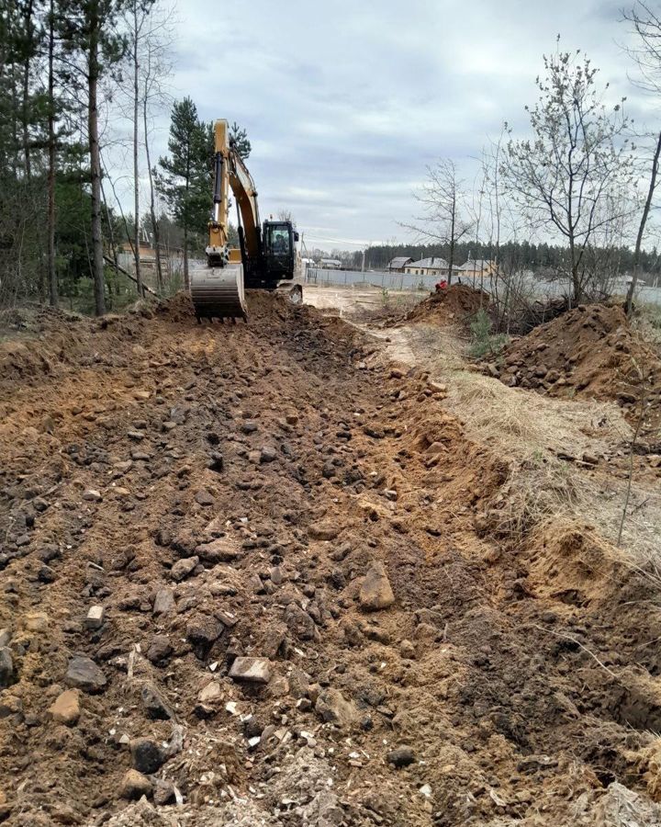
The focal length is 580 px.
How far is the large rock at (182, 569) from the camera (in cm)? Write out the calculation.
Edge pixels: (171, 578), (197, 556)
Real size ≈ 22.5 cm
Size in the image = √((197 − 171)² + (578 − 556)²) = 34 px
Depth = focal length × real size ÷ size in the image = 580 × 22.5 ÷ 34 = 383.8 cm
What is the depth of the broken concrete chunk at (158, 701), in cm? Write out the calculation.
Edge pixels: (146, 682), (170, 719)
Real size ≈ 20.9 cm
Size in the image = √((170 − 146)² + (719 − 682)²) = 44 px
Depth = focal length × real size ÷ size in the image = 580 × 20.9 ÷ 44 = 275.5 cm
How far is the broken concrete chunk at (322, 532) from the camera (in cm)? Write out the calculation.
Edge pixels: (307, 530), (340, 531)
Real size ≈ 26.7 cm
Size in the image = √((340 − 307)² + (531 − 530)²) = 33 px
Depth = focal length × real size ÷ size in the image = 580 × 26.7 ÷ 33 = 469.3 cm
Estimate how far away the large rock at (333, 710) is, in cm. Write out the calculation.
Edge pixels: (318, 694), (351, 724)
Real size ≈ 22.0 cm
Size in the image = √((351 − 318)² + (724 − 694)²) = 45 px
Depth = focal length × real size ÷ size in the image = 580 × 22.0 ÷ 45 = 283.6 cm
